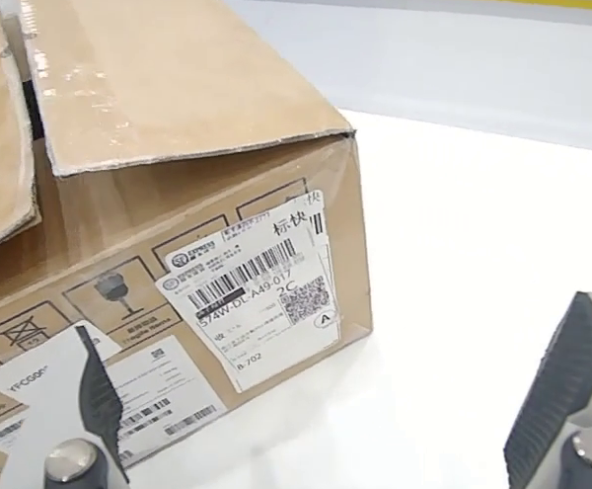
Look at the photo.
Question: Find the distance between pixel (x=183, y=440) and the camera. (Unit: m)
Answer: 0.305 metres

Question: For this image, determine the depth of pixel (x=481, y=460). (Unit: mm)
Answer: 260 millimetres

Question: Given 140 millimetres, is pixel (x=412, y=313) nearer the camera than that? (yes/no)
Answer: no

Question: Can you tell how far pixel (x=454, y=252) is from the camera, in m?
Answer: 0.353 metres

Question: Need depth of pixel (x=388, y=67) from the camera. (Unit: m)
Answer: 1.732 metres

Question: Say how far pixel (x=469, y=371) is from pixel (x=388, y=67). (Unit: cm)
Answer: 162.0 centimetres

